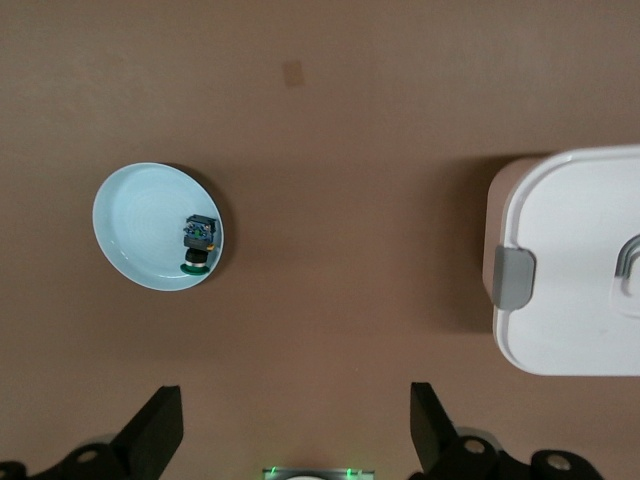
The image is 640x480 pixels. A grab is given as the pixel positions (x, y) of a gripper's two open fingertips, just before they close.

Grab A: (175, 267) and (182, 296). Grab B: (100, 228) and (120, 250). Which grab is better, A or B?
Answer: A

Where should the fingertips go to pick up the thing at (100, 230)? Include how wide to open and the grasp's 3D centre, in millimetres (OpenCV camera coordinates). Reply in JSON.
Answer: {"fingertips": [[180, 255], [203, 286]], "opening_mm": 56, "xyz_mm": [-189, 39, 558]}

